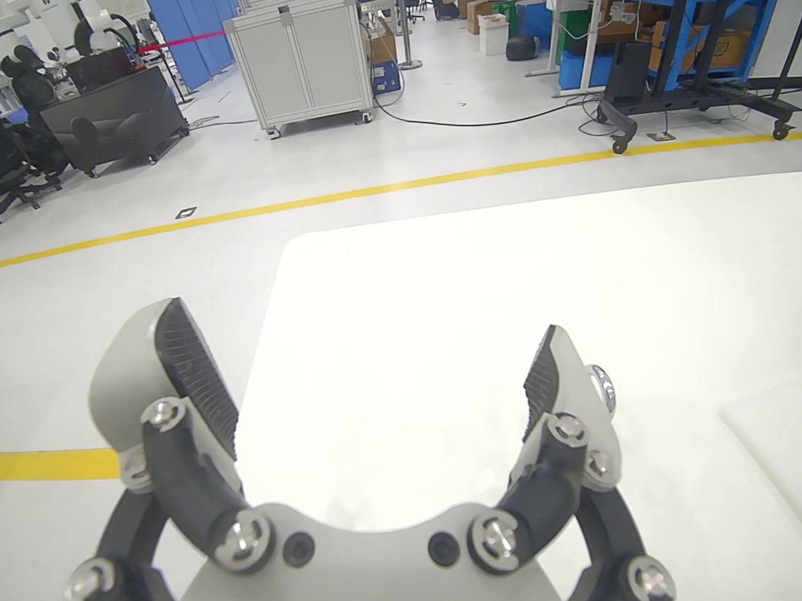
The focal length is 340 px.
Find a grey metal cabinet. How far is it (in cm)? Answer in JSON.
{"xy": [302, 68], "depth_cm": 256.3}
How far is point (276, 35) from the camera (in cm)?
240.6
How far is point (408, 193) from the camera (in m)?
1.866
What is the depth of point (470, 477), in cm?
23.5
